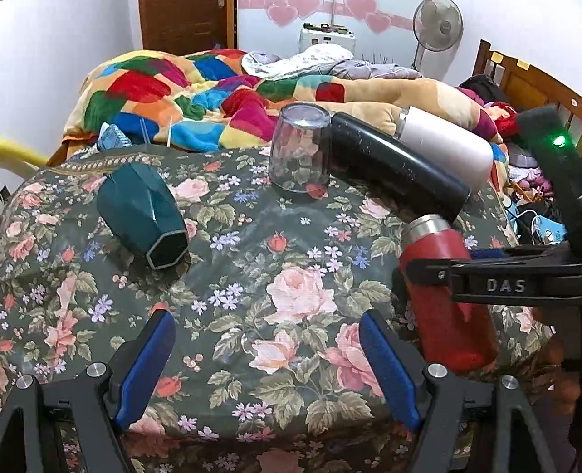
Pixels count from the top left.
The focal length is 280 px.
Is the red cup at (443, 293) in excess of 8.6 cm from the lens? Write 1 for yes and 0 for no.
1
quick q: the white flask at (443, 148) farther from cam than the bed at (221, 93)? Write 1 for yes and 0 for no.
0
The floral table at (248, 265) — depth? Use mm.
247 mm
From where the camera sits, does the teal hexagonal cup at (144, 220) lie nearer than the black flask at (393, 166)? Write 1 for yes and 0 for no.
1
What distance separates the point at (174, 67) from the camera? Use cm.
72.8 cm
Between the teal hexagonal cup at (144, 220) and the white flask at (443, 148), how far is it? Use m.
0.341 m
